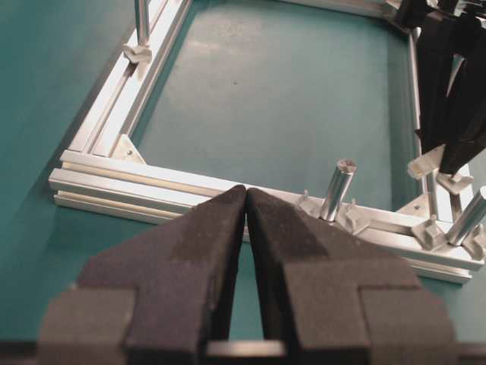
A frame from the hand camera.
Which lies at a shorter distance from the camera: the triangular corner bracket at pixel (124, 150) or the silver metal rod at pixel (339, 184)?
the silver metal rod
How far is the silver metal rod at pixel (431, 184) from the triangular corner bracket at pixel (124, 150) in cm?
24.1 centimeters
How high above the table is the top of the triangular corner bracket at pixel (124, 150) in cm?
1.7 centimeters
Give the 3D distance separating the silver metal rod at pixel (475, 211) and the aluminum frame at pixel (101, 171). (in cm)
25.8 centimeters
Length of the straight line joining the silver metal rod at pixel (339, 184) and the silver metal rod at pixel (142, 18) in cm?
23.3 centimeters
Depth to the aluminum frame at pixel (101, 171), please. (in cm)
35.3 centimeters
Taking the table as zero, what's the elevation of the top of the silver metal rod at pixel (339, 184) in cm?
7.8 centimeters
